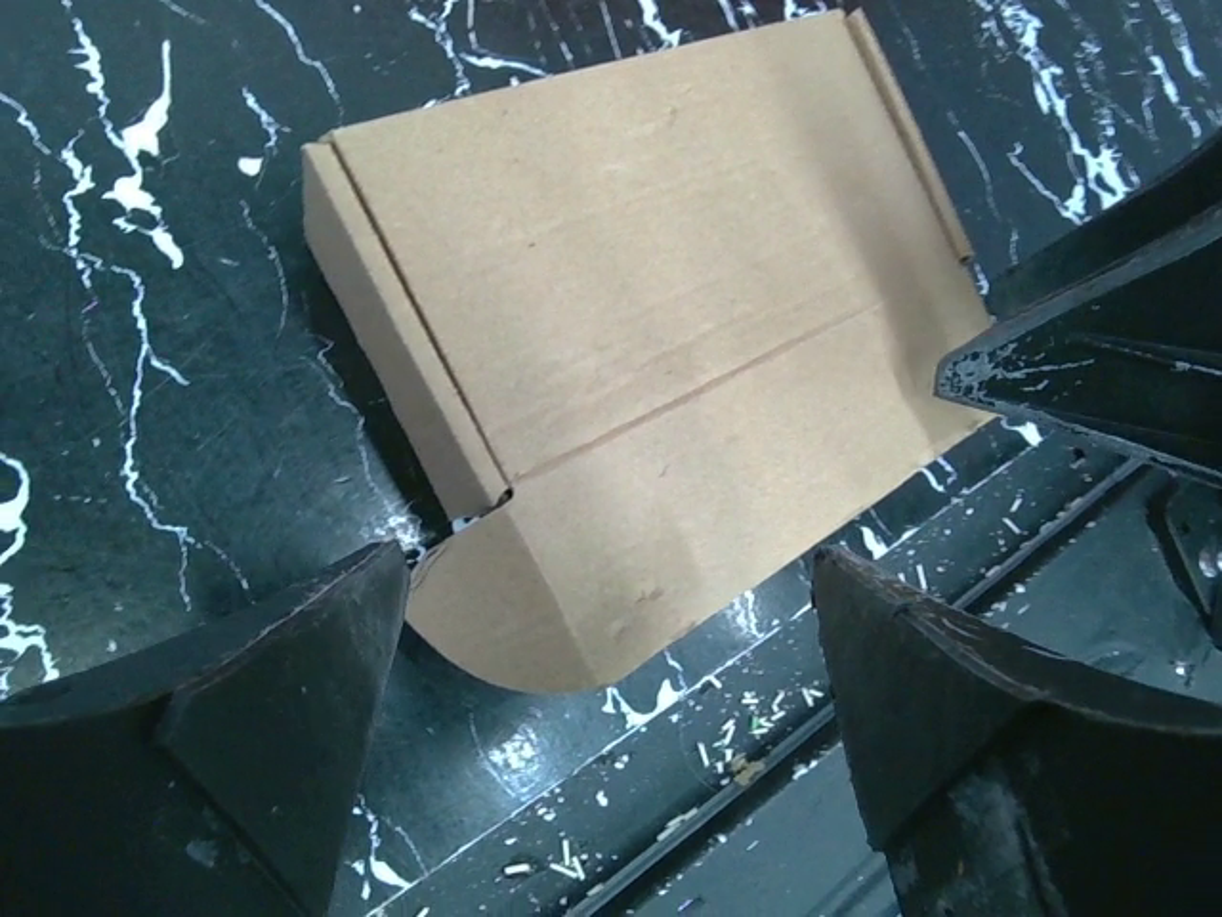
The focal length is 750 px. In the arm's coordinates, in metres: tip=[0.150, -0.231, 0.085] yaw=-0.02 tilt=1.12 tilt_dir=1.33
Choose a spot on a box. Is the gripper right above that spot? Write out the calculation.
Box: pixel (655, 295)
Where the gripper would land: (562, 569)
Error right in the image ≈ 0.024 m
Error up in the image ≈ 0.070 m
Image right, in the arm's axes = (cos(yaw), sin(yaw)) = (cos(-0.02), sin(-0.02)) = (1.000, -0.020)
Image up, in the arm's axes = (-sin(yaw), cos(yaw)) = (0.020, 1.000)
Move = error right * image right + error up * image up = 0.024 * (1.000, -0.020) + 0.070 * (0.020, 1.000) = (0.025, 0.070) m
Target = tip + move = (0.150, -0.231) + (0.025, 0.070) = (0.175, -0.161) m
Length of the move = sqrt(0.025^2 + 0.070^2) = 0.074 m
Lined up (within 0.02 m)? 0.074 >= 0.02, so no
